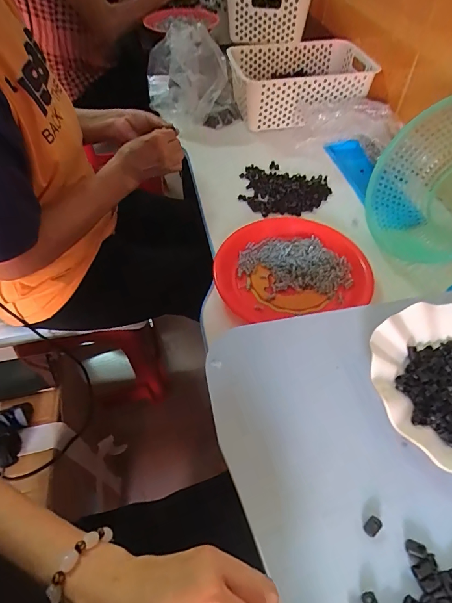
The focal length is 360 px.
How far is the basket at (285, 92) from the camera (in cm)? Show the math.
Edge pixels: (231, 80), (380, 70)
Physical size ≈ 35.2 cm
Size in the image = √((380 - 231)² + (80 - 70)²) = 149 px
Depth = focal length · physical size / size in the image = 360 · 35.2 / 149 = 85.0 cm
